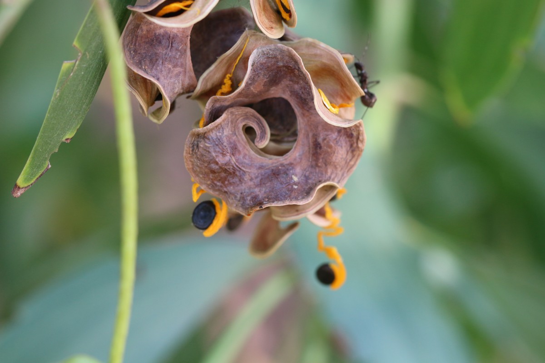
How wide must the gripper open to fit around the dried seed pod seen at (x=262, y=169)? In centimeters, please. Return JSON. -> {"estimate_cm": 2.5}
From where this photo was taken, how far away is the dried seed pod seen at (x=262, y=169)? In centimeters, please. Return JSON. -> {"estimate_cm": 10.6}
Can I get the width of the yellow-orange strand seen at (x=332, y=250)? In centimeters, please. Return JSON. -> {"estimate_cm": 0.3}
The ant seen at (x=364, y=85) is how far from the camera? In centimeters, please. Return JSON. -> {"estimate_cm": 12.9}
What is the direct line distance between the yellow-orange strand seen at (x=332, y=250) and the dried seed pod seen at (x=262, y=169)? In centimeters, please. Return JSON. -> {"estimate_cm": 2.1}
